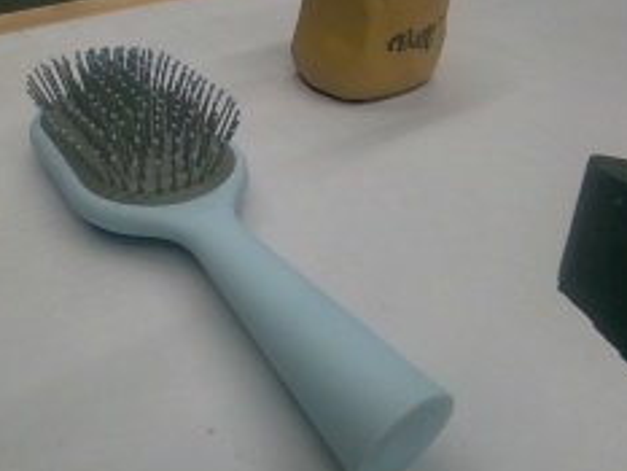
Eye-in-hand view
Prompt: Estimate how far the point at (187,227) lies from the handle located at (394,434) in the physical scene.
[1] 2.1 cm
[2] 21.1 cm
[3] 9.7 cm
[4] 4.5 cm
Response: 3

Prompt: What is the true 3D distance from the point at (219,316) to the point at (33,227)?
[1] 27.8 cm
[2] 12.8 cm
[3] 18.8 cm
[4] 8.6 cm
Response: 4

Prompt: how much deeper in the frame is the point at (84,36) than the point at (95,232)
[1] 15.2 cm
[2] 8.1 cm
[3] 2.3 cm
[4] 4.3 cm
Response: 1

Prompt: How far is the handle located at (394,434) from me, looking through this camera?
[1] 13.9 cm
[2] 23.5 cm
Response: 1

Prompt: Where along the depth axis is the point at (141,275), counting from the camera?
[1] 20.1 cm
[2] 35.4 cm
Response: 1

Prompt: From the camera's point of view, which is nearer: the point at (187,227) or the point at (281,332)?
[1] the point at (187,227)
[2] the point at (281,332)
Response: 2

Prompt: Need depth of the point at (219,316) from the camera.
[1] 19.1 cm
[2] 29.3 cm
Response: 1

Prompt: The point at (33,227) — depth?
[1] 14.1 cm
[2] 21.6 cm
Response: 2

